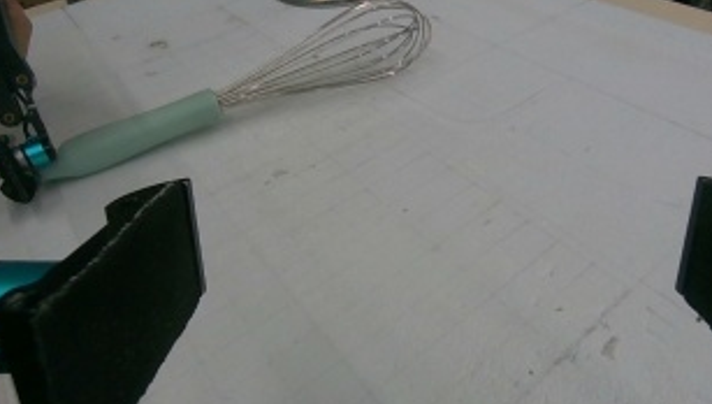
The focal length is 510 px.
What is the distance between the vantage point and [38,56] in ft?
1.54

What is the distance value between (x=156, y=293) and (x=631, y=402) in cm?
18.4

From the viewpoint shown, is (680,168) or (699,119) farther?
(699,119)

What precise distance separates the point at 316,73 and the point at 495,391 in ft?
0.89

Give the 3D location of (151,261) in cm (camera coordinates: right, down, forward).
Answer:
(-3.1, 0.9, 7.8)

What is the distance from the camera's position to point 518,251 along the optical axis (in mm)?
245

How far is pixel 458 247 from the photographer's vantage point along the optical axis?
252 millimetres

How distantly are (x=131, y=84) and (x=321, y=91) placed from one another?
0.529ft

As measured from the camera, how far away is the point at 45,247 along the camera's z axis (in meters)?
0.29

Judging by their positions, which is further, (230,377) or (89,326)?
(230,377)

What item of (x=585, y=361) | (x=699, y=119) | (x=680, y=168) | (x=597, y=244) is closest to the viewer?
(x=585, y=361)

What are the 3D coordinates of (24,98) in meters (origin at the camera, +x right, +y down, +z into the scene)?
(-0.189, -0.059, 0.295)

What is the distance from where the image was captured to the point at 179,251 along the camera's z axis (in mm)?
87

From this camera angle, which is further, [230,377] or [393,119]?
[393,119]

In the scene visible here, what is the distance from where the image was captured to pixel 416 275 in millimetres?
243

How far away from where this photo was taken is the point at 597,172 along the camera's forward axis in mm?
278

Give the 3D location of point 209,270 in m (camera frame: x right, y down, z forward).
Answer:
(-0.073, 0.034, 0.261)

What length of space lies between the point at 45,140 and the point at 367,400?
0.795ft

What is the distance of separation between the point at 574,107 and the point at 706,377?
0.19 m

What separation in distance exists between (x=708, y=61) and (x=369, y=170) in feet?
0.87

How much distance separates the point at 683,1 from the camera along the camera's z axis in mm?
1440

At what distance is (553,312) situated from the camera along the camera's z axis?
0.22 metres

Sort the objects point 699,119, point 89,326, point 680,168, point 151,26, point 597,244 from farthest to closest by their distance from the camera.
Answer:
point 151,26
point 699,119
point 680,168
point 597,244
point 89,326
